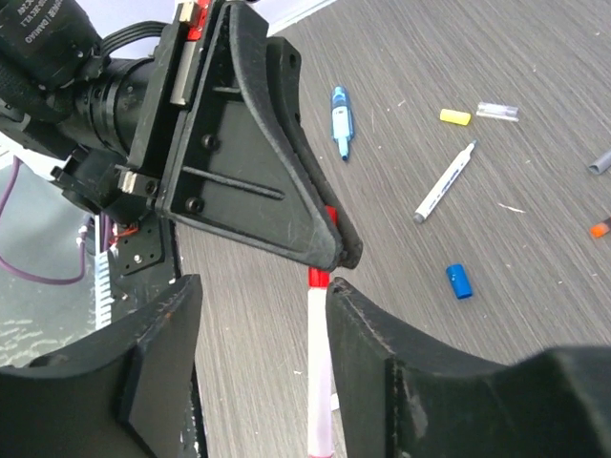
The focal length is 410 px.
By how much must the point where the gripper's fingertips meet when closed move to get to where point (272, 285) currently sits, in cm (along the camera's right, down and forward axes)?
(-2.2, 4.6, 32.6)

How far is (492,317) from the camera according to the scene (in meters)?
0.392

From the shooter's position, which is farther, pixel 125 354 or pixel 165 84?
pixel 165 84

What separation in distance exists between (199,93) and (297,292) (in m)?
0.315

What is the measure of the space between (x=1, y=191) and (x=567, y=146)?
883 millimetres

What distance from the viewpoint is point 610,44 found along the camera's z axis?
1.550 feet

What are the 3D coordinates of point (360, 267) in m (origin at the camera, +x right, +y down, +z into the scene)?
(0.058, 0.042, 0.451)

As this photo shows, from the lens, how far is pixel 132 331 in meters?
0.089

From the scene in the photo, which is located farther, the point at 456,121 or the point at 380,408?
the point at 456,121

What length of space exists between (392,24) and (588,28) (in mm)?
226

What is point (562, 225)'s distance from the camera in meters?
0.407

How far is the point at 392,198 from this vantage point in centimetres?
47.4

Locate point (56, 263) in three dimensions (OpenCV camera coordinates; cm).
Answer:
(-38.0, 5.3, 59.7)

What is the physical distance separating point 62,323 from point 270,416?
0.335m

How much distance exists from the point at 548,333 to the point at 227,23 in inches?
14.17

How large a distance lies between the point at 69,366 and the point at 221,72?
0.147 metres

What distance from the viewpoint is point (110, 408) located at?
6.1 cm

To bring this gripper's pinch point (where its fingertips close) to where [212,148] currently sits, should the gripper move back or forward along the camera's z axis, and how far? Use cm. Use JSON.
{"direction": "forward", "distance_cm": 3.8}

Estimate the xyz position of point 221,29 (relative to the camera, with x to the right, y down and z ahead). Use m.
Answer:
(-0.036, -0.086, 0.175)

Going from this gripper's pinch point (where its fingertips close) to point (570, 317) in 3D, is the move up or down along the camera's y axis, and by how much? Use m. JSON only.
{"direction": "down", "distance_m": 0.056}

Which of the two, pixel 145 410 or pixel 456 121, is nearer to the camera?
pixel 145 410

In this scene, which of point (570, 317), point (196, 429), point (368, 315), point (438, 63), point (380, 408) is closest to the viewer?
point (380, 408)

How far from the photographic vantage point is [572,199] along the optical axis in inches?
16.33

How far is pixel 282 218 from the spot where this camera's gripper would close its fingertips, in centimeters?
3.4

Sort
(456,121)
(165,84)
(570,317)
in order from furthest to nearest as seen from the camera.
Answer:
(456,121) → (570,317) → (165,84)

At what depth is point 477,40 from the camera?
1.737ft

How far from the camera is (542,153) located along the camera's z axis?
0.443 meters
